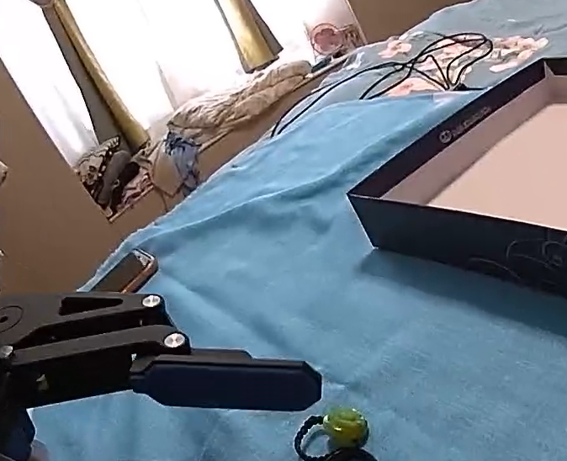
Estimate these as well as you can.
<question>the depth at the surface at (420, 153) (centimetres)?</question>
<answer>Close to 26.8 cm.</answer>
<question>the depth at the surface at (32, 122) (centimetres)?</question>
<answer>Close to 185.8 cm.</answer>
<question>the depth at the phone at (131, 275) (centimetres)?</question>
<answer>Close to 41.1 cm.</answer>
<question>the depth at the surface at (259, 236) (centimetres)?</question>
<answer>Close to 34.7 cm.</answer>
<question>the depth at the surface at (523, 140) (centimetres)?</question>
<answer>Close to 28.1 cm.</answer>
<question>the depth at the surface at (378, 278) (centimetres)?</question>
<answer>Close to 23.3 cm.</answer>
